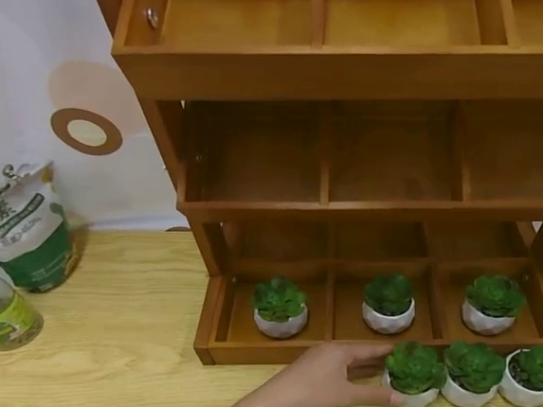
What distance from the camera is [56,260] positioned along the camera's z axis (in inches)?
25.40

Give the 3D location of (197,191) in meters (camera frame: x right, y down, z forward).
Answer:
(-0.073, -0.012, 0.501)

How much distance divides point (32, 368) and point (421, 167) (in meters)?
0.504

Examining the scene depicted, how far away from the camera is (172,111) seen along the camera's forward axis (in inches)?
18.62

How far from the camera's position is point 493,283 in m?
0.507

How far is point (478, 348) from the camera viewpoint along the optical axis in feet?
1.474

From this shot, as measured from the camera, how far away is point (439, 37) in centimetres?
37.4

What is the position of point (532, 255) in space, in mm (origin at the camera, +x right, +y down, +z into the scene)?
(327, 70, 544)

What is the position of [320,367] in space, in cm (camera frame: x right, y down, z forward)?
(4.3, 16.5, 40.8)

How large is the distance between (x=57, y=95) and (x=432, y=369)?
0.511 meters

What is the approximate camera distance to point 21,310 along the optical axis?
0.578 meters

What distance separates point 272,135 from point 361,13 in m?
0.154

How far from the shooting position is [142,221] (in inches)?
28.65

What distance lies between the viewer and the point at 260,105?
0.502 metres

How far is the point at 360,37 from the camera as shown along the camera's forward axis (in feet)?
1.266
